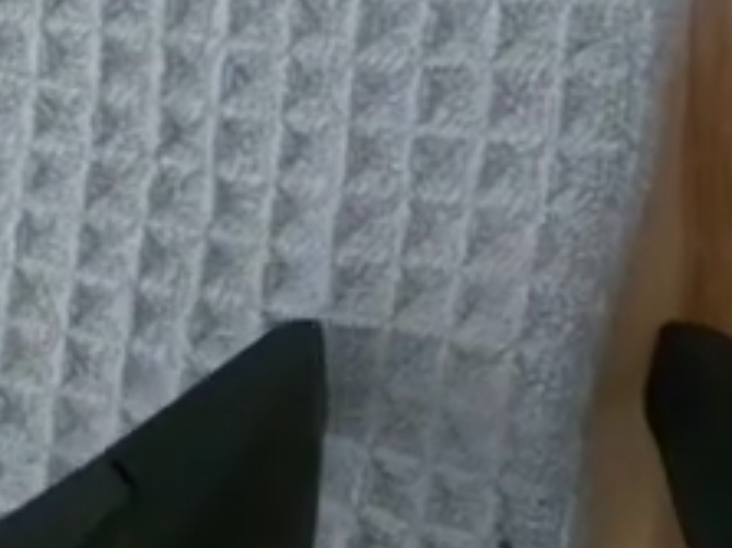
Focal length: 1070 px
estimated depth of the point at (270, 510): 83 millimeters.
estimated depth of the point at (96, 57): 110 millimeters.
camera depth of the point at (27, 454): 118 millimeters.
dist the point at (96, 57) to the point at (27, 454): 44 millimeters.
